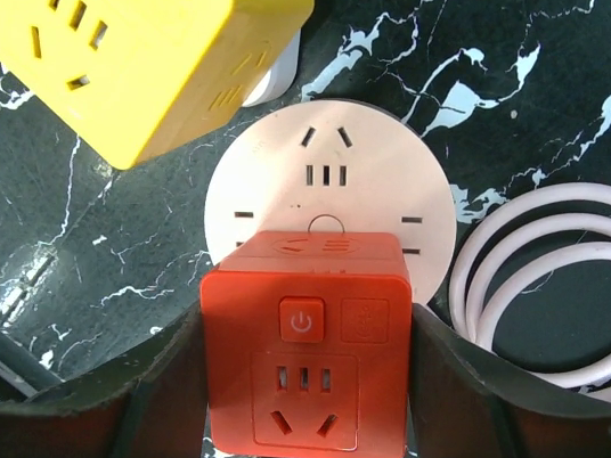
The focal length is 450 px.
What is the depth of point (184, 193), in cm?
21.0
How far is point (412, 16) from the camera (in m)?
0.174
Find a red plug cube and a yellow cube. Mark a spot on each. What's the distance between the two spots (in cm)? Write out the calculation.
Red plug cube: pixel (307, 312), depth ≈ 11.7 cm
Yellow cube: pixel (145, 59), depth ≈ 10.4 cm
Gap in the image plane ≈ 7.2 cm
Depth gap = 11.7 - 10.4 = 1.3 cm
Straight-line distance = √(gap in the image plane² + depth gap²) = √(7.2² + 1.3²) = 7.3 cm
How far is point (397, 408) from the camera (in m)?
0.123
